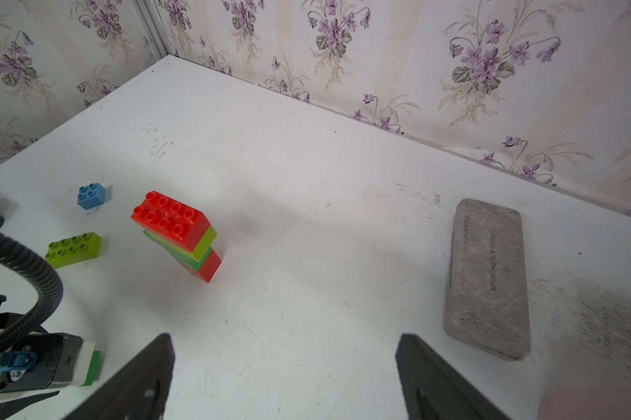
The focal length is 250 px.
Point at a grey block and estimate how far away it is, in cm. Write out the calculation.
Pixel: (486, 278)
Edge pixels: (486, 351), (498, 205)
Span in pixels = sqrt((498 - 486)**2 + (351 - 205)**2) = 146 px
Physical span ~ 16.3 cm
Distance from the camera = focal length * physical span / span in pixels = 250 * 16.3 / 146 = 27.9 cm
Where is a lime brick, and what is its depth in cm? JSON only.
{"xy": [72, 248], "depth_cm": 36.1}
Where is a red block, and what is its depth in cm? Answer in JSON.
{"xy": [176, 233], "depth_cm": 21.2}
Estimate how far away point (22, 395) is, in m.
0.196
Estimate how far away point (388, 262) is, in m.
0.321
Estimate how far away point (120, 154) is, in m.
0.494
